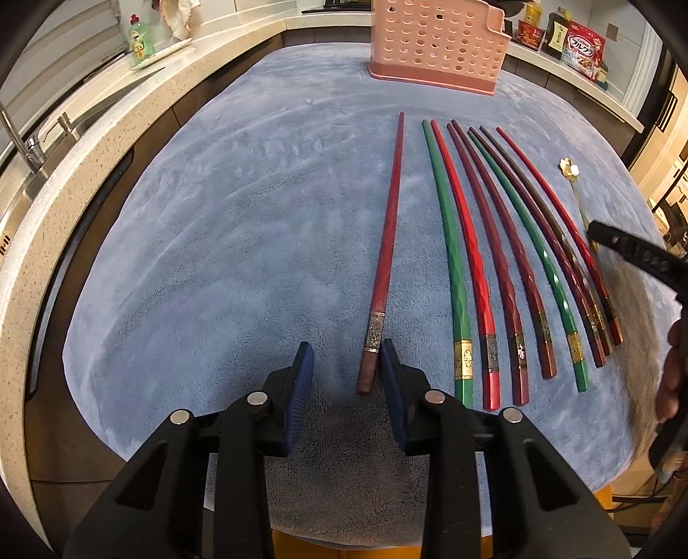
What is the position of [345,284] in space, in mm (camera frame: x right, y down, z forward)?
(0, 3, 138)

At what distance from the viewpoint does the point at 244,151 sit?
19.4 centimetres

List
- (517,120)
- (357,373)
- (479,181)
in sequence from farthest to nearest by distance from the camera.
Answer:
(517,120), (479,181), (357,373)

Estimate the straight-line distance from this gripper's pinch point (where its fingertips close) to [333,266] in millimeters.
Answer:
44

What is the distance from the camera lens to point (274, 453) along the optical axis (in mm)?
62

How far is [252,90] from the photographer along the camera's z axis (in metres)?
0.262

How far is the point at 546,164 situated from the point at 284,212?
26.5 centimetres

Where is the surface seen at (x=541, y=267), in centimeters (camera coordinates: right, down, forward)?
(13.4, -0.8, 14.4)

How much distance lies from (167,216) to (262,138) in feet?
0.347

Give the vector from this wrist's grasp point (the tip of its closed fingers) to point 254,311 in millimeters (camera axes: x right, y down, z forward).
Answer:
(-47, -18, 1)

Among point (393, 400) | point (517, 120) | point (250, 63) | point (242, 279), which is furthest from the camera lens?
point (250, 63)

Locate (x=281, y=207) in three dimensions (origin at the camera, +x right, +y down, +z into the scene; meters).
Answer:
(-0.041, -0.046, 0.163)

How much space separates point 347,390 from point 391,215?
105mm

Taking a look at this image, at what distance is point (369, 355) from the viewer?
122 mm

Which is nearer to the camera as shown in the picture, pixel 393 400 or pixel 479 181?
pixel 393 400

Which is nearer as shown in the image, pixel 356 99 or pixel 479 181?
pixel 479 181

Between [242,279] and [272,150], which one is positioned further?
[272,150]

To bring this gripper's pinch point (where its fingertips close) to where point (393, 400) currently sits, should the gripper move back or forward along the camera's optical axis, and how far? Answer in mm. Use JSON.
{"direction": "back", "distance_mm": 46}

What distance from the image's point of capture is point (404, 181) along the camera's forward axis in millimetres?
173

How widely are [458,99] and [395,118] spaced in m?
0.117

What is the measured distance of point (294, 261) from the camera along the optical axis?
0.145 metres

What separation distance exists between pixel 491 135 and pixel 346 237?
0.203 metres

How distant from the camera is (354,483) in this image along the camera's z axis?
94mm

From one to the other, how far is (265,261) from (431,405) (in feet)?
0.374

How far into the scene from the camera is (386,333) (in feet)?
0.416

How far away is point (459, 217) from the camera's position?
0.525ft

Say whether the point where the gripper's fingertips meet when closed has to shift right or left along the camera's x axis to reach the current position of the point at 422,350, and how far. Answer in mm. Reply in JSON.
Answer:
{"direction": "right", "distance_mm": 38}
